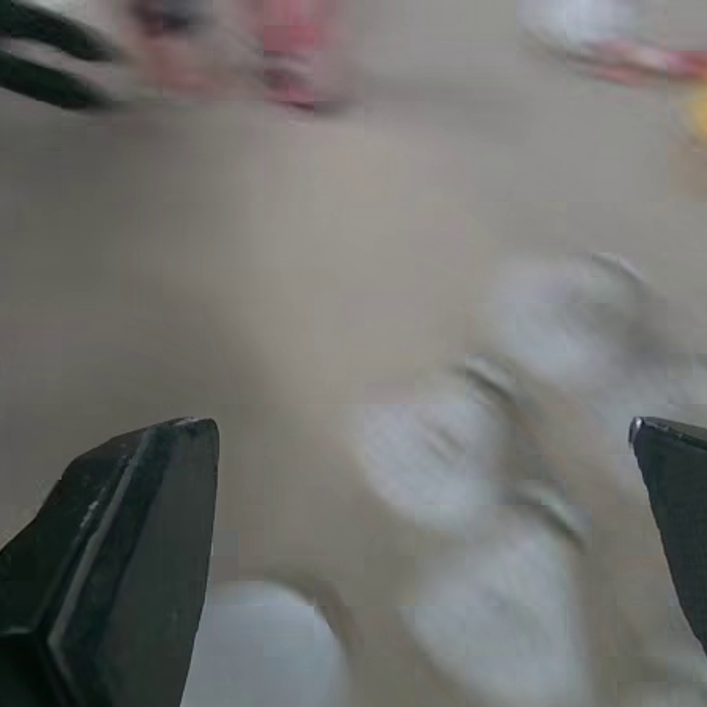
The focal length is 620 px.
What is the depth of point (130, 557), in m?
0.063
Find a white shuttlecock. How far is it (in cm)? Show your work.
Position in the image: (493, 614)
Edges: (422, 649), (581, 621)
Span in the image = sqrt((581 - 422)^2 + (649 - 621)^2) = 161 px
Physical span ≈ 5.9 cm
Distance from the camera = focal length * physical span / span in the image = 620 * 5.9 / 161 = 22.7 cm
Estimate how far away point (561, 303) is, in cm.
31.9
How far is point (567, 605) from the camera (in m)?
0.228
